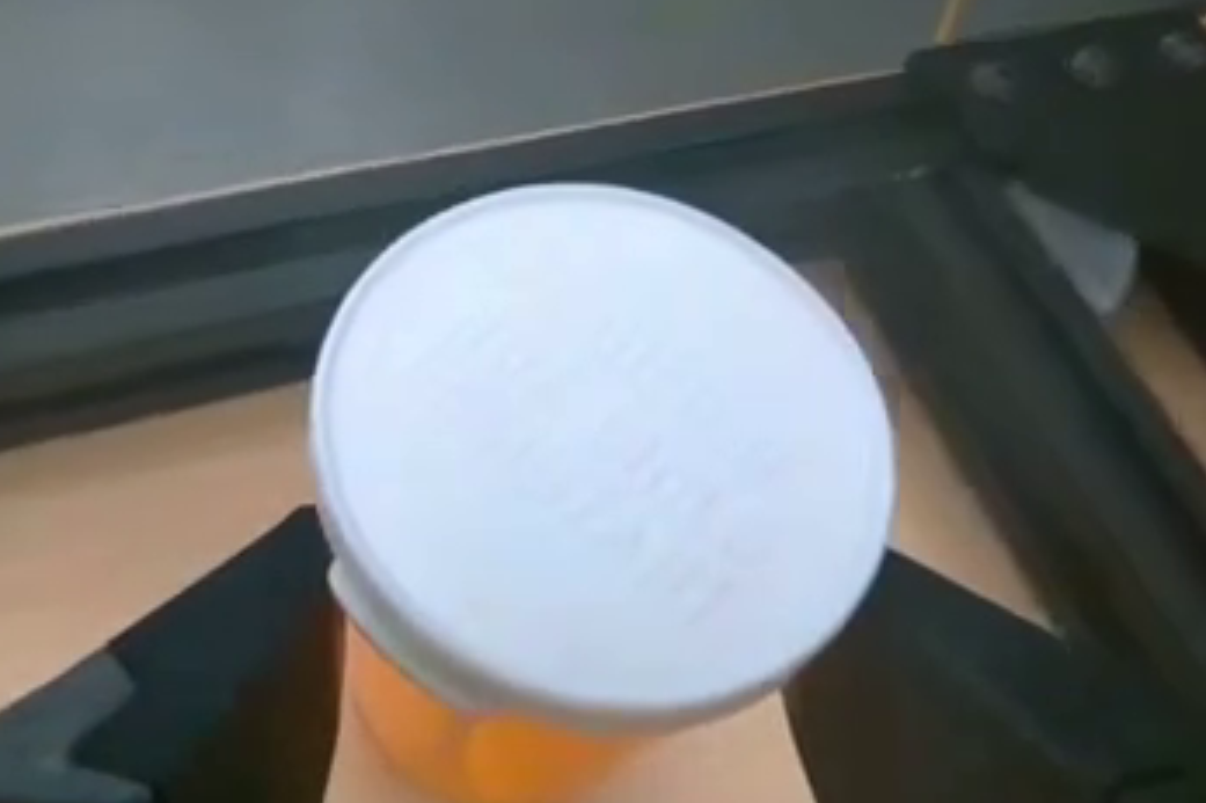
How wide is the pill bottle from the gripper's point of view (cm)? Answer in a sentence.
To grasp the pill bottle, the gripper must open about 4.4 cm.
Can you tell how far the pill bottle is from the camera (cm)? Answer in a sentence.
The distance from the camera to the pill bottle comes out to 8.2 cm.
